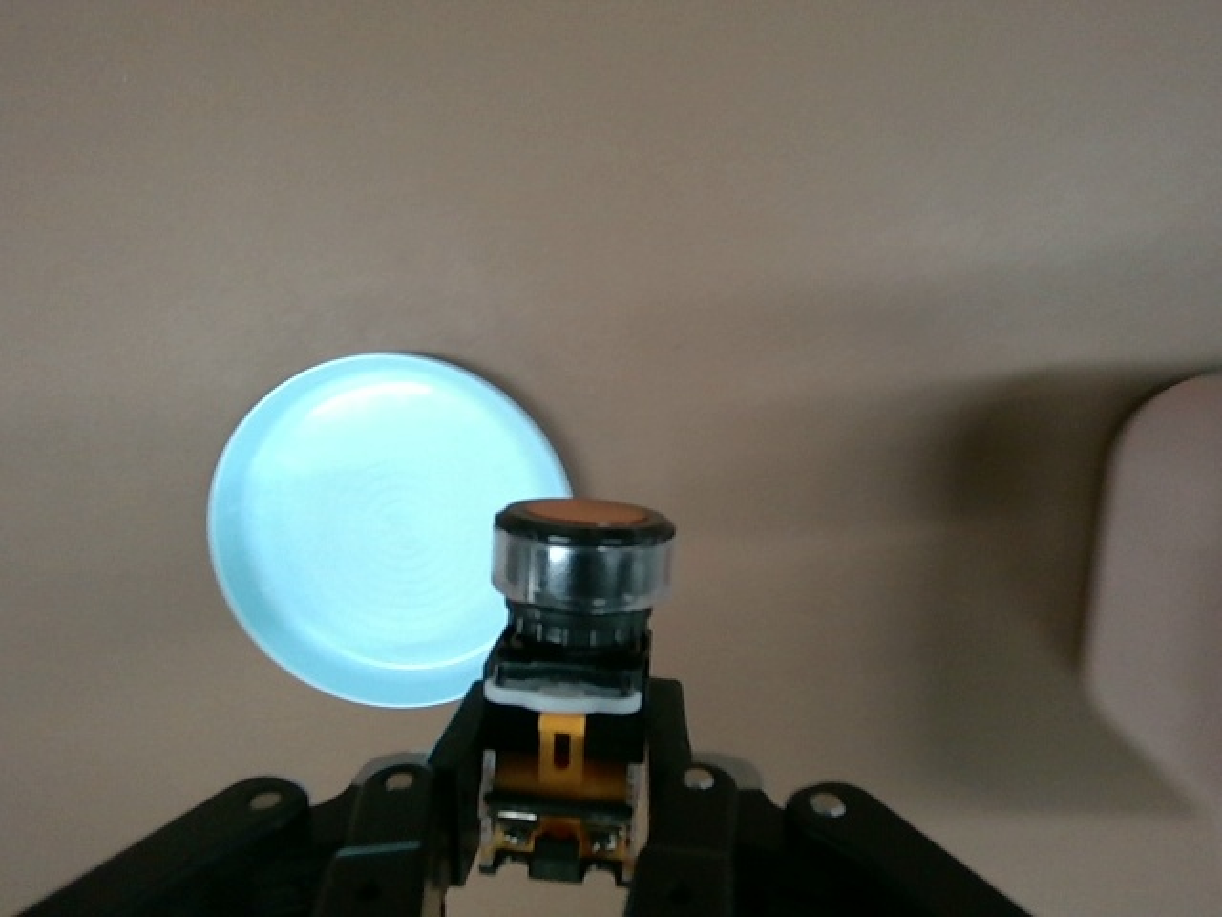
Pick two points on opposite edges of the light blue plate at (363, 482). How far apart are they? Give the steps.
True span ≈ 18.2 cm
Edge pixels: (297, 675), (449, 364)
Apparent span = sqrt((449 - 297)^2 + (675 - 364)^2) = 346 px
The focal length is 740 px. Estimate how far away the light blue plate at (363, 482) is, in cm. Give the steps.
Distance from the camera = focal length * true span / apparent span = 740 * 18.2 / 346 = 38.9 cm
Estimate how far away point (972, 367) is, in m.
0.371
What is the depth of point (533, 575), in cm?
13.1
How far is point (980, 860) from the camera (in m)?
0.428
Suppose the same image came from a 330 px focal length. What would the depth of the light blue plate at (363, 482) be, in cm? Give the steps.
Distance from the camera = focal length * true span / apparent span = 330 * 18.2 / 346 = 17.4 cm
